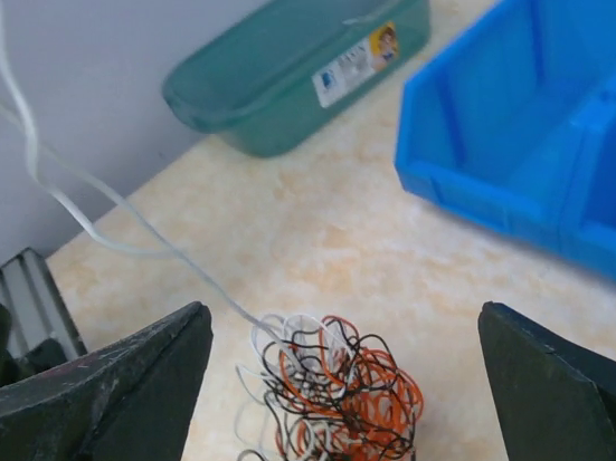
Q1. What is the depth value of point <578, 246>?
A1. Its depth is about 29.7 centimetres.

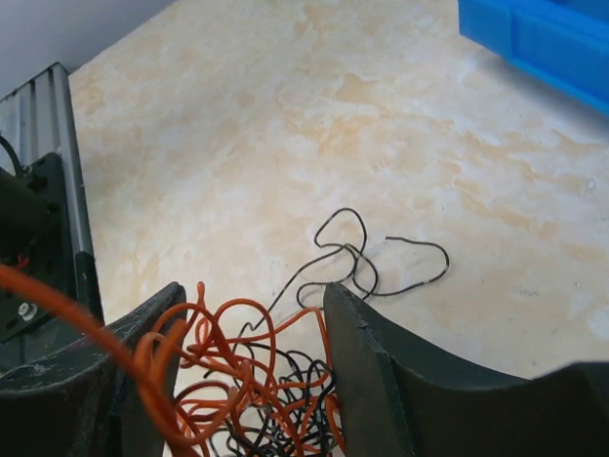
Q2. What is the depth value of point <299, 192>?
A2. Its depth is about 29.1 centimetres.

